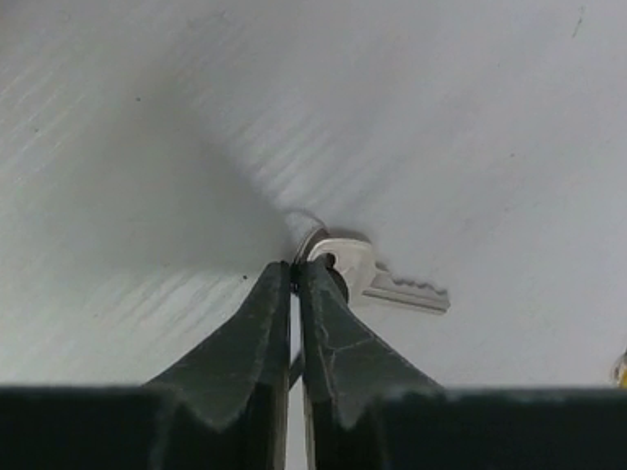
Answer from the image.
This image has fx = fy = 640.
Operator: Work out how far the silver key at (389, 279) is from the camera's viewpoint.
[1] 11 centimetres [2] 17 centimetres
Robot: [2] 17 centimetres
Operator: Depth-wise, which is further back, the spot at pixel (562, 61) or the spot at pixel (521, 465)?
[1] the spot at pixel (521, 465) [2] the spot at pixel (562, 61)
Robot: [2] the spot at pixel (562, 61)
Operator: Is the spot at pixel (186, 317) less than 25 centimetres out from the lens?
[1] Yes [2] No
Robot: [1] Yes
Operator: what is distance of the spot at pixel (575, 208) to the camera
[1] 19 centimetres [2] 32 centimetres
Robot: [1] 19 centimetres
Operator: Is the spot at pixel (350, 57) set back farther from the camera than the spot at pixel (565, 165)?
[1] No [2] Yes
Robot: [1] No
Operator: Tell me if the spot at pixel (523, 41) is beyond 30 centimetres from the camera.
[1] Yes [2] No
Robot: [2] No
